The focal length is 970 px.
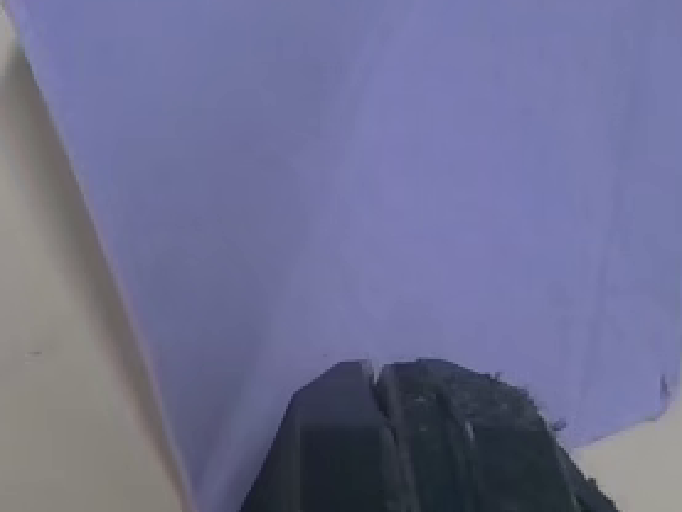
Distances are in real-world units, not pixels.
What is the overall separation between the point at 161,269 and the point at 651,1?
0.079 metres

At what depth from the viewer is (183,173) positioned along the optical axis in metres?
0.097

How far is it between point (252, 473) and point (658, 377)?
48 millimetres

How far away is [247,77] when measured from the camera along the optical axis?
0.105m

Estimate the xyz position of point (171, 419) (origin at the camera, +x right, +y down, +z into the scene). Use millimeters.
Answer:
(-15, 15, 88)

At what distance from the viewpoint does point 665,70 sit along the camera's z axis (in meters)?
0.128

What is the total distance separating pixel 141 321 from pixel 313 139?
0.029m

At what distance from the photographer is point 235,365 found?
0.297 ft

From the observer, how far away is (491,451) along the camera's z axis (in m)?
0.069

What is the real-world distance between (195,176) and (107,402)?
0.079 ft

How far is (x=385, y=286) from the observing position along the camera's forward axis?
10.2 centimetres

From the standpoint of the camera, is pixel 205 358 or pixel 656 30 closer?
pixel 205 358

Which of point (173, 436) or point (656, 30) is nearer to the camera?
point (173, 436)

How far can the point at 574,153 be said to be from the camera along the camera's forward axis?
11.6cm

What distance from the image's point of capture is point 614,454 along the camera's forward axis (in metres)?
0.105

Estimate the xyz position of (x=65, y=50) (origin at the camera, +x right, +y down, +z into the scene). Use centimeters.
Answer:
(-2.7, -2.0, 9.7)

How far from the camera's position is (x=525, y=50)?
0.123 meters

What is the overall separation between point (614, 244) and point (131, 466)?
0.194 feet

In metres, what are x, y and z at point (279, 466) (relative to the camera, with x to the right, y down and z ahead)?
(-0.005, 0.016, 0.072)
